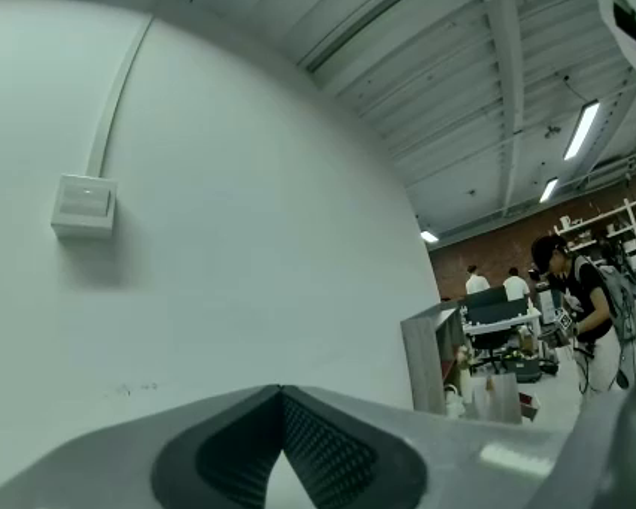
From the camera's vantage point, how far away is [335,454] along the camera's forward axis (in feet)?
0.20

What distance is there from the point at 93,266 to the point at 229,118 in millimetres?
513

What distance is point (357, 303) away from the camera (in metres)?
0.71

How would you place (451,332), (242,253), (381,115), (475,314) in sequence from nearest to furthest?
(242,253), (451,332), (381,115), (475,314)

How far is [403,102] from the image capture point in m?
1.67

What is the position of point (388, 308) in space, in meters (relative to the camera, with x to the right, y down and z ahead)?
(0.286, 0.210, 0.886)

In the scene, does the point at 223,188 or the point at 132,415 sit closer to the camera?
the point at 132,415

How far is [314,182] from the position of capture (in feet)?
2.47

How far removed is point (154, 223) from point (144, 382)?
0.25 metres

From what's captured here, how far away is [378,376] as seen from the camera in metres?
0.68

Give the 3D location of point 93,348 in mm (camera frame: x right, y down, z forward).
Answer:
(-288, 120, 190)

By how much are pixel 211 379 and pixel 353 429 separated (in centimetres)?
33.6

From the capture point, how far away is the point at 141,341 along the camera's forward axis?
243 millimetres

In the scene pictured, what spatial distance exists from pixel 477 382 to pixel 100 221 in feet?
6.23

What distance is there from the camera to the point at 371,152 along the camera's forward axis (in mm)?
1499

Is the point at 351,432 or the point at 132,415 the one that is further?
the point at 132,415

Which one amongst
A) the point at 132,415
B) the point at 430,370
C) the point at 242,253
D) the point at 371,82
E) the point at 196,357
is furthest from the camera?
the point at 371,82

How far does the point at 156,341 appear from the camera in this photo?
26.0 centimetres

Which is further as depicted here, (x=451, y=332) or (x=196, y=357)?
(x=451, y=332)

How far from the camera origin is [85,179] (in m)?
0.21

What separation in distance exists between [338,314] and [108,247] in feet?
1.80

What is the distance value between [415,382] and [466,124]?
2.46 m

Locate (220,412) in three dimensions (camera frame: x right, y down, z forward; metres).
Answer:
(-0.033, 0.057, 0.064)
